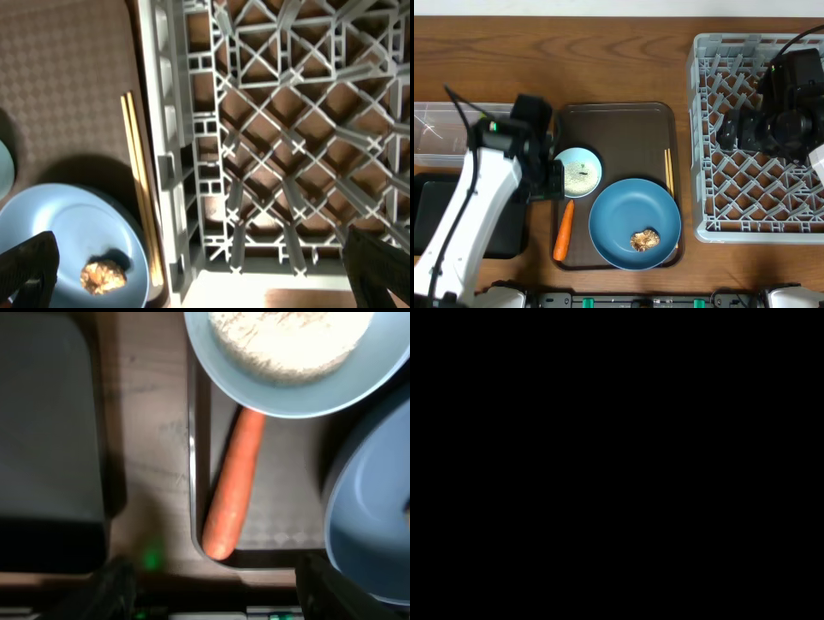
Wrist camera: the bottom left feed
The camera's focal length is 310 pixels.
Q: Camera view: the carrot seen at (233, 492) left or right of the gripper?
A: Right.
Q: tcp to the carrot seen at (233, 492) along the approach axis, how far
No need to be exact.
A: 5 inches in the pointing direction.
